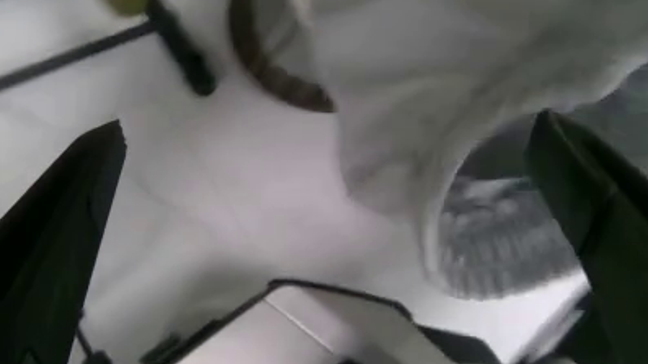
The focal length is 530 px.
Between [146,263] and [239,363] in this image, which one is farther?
[146,263]

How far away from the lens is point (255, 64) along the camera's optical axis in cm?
79.1

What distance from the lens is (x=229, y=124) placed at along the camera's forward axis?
82.6cm

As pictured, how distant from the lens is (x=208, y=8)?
2.831 feet

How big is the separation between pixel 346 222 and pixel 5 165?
0.509 meters

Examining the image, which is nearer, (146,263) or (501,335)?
(146,263)

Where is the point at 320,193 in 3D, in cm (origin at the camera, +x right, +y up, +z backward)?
(-0.7, -1.8, -86.4)

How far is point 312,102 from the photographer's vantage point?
84.6 centimetres

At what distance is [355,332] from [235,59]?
500 millimetres

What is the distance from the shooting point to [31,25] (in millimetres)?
735

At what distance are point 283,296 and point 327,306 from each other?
50mm

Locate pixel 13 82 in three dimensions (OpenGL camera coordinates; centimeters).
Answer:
(-43.7, 14.0, -70.6)

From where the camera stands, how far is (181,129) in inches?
31.21

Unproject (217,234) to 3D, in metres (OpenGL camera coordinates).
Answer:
(-0.157, -0.076, -0.776)

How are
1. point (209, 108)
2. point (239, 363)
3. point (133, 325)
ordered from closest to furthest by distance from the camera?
point (239, 363) < point (133, 325) < point (209, 108)

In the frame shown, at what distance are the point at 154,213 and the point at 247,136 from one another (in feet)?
0.623

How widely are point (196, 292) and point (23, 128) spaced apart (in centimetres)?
33.3

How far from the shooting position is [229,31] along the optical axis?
845mm

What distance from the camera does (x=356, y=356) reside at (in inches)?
21.21

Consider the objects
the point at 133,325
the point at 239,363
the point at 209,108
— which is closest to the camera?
the point at 239,363

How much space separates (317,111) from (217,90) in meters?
0.172

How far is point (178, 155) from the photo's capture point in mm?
780
